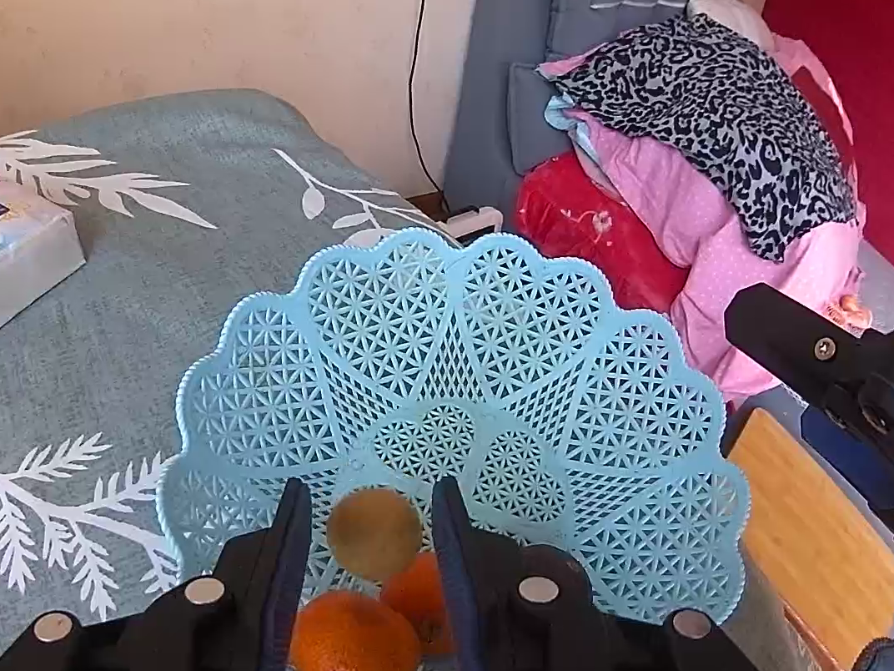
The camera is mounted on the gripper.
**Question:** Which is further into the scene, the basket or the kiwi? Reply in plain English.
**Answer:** Given the basket and the kiwi, the farther one from the lens is the basket.

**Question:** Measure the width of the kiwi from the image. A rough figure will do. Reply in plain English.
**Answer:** The real-world width of the kiwi is close to 3 cm.

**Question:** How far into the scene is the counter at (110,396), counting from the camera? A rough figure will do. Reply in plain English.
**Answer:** The range from the camera to the counter is 23 cm.

